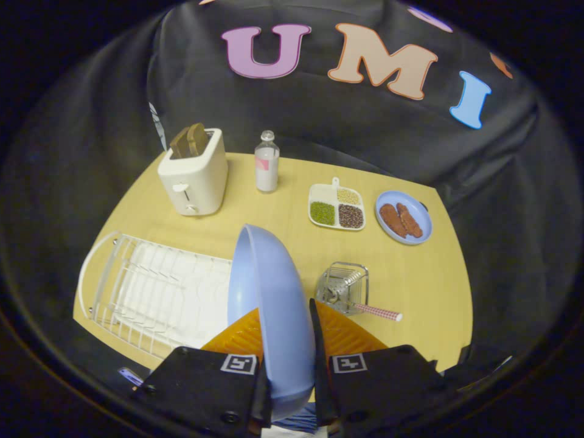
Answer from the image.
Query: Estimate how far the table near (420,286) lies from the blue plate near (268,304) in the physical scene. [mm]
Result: Around 513 millimetres
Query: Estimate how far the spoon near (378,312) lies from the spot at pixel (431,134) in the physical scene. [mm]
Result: Around 782 millimetres
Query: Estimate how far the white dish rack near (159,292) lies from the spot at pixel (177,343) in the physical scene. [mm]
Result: Around 137 millimetres
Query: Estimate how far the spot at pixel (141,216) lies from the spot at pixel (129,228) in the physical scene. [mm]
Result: Around 57 millimetres
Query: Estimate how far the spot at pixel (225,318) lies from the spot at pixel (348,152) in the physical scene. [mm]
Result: Around 826 millimetres
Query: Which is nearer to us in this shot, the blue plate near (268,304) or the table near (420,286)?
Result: The blue plate
